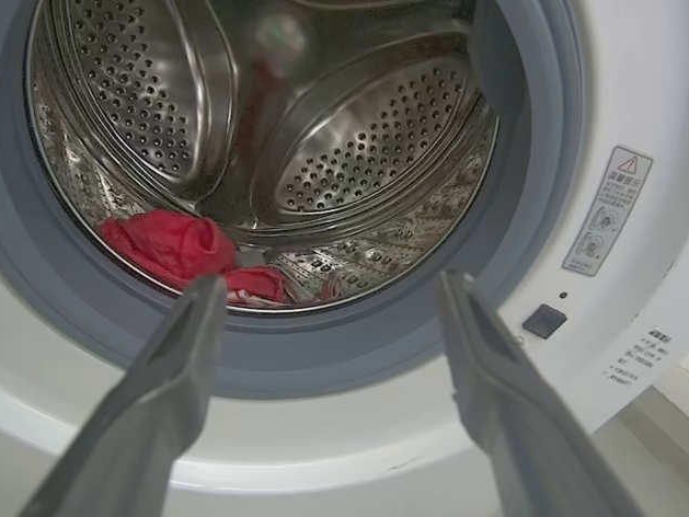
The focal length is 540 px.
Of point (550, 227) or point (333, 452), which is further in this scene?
point (333, 452)

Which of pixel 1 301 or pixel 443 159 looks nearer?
pixel 1 301

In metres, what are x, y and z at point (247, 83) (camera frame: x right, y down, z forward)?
(-0.114, -0.204, 0.634)

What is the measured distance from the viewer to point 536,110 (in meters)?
0.281

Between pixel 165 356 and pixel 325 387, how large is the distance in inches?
11.85

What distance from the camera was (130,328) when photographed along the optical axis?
0.353 meters

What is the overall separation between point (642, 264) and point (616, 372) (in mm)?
84

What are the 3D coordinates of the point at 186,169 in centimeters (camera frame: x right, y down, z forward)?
(-20.1, -11.4, 69.2)

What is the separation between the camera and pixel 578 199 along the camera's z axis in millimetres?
316

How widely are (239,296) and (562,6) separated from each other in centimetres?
31.8

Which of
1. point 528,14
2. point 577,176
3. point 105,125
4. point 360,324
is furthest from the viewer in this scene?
point 105,125

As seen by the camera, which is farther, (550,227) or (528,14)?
(550,227)

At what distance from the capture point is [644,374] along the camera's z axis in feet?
1.231

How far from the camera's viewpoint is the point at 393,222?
27.58 inches

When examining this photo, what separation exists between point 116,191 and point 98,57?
154 millimetres

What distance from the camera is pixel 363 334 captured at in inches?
15.36

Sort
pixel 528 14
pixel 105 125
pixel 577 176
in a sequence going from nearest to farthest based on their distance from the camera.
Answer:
pixel 528 14
pixel 577 176
pixel 105 125

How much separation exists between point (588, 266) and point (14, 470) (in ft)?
1.364

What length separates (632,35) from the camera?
265 mm

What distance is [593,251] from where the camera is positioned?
0.336 m

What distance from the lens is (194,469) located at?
40.7 cm

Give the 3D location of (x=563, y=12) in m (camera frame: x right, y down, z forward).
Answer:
(0.102, -0.115, 0.252)

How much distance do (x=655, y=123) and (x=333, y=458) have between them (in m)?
0.316
